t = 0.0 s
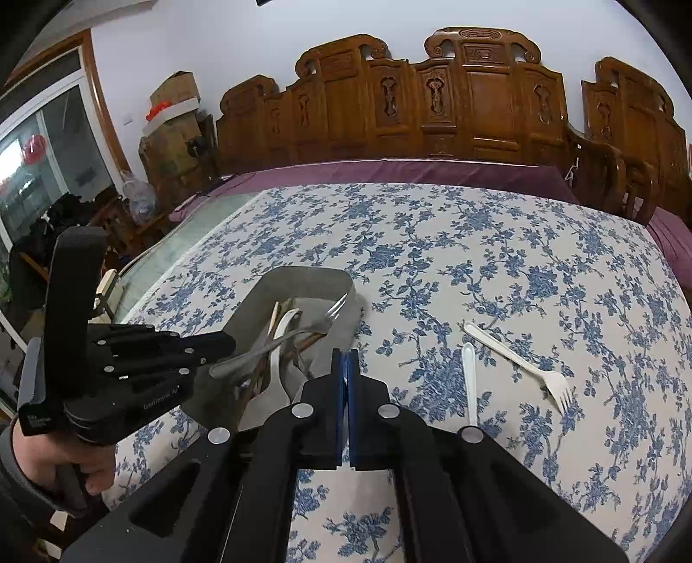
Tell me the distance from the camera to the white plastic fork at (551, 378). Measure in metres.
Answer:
about 0.175 m
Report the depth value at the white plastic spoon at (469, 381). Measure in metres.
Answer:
about 0.220 m
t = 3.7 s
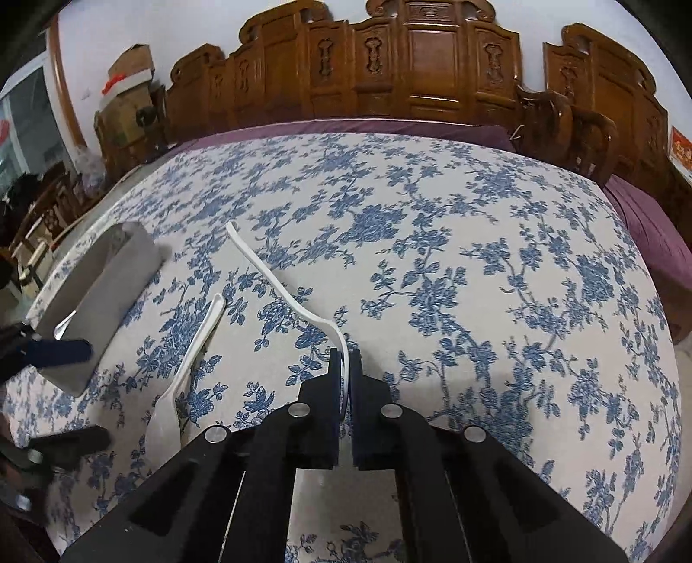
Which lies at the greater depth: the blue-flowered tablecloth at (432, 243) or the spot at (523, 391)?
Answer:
the blue-flowered tablecloth at (432, 243)
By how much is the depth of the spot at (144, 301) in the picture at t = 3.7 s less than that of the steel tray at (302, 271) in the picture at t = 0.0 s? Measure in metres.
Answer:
0.096 m
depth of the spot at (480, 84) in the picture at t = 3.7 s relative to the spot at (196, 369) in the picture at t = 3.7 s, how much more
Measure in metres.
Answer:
about 0.509 m
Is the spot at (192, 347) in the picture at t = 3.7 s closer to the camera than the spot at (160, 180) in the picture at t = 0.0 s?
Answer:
yes
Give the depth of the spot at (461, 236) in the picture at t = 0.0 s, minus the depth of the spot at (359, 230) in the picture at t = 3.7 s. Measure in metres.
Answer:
0.141 m
